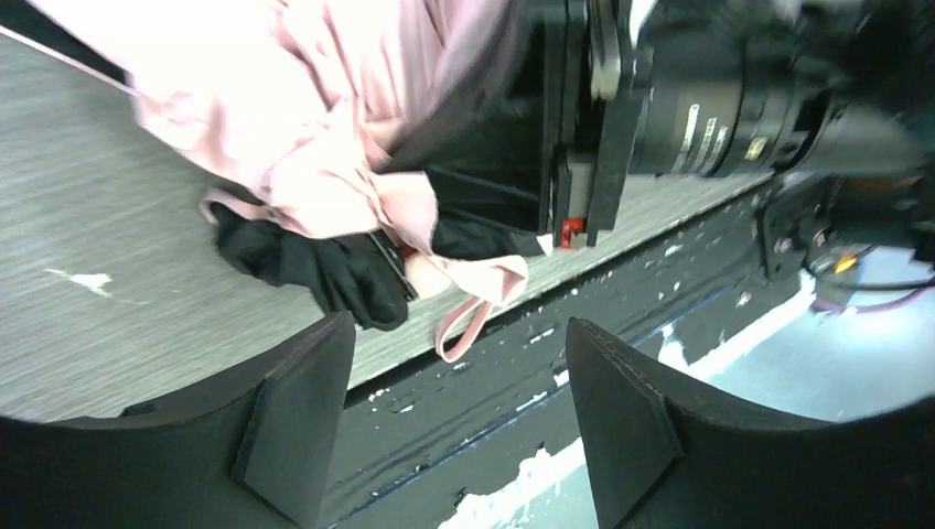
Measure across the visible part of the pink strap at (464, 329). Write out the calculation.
True size ~ 2.2 cm
Edges: (445, 317), (476, 337)
Size in pixels = sqrt((476 - 445)**2 + (337 - 317)**2) = 37 px
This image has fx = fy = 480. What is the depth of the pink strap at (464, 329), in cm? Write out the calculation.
Depth = focal length * true size / size in pixels = 480 * 2.2 / 37 = 28.5 cm
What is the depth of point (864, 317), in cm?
48.4
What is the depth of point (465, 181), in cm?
19.5
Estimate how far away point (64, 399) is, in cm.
20.3
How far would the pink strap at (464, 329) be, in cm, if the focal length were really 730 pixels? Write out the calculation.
Depth = focal length * true size / size in pixels = 730 * 2.2 / 37 = 43.4 cm
